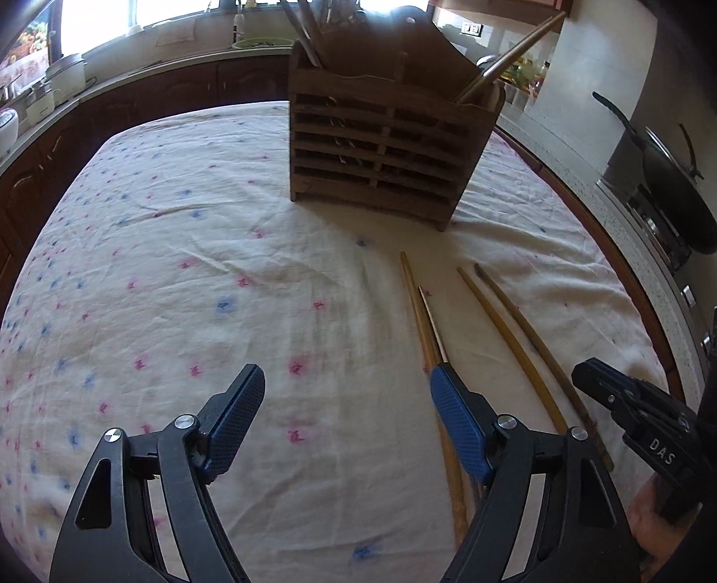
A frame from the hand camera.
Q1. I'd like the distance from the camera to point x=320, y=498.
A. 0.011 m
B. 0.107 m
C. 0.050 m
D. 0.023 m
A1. B

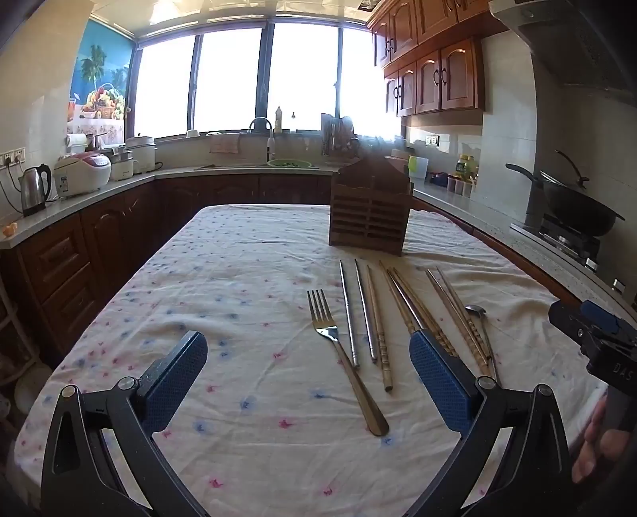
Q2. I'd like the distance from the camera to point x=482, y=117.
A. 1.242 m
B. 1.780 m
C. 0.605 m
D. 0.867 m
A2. D

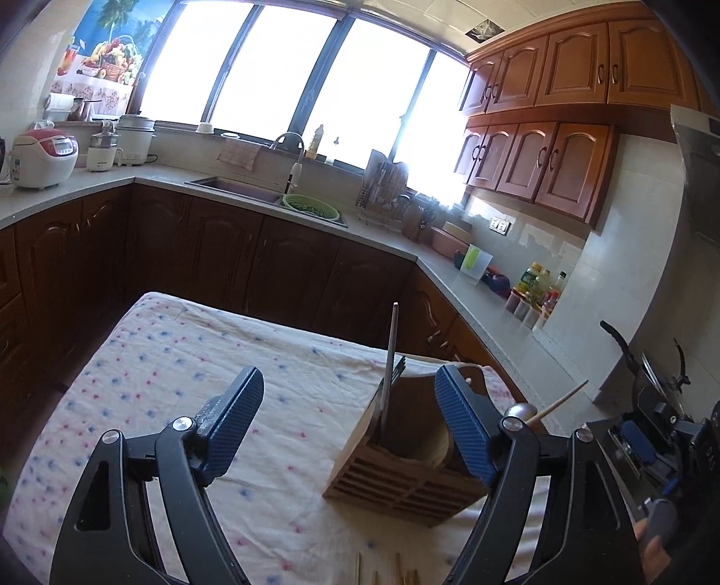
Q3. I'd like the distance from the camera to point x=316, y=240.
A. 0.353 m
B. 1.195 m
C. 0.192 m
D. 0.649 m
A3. B

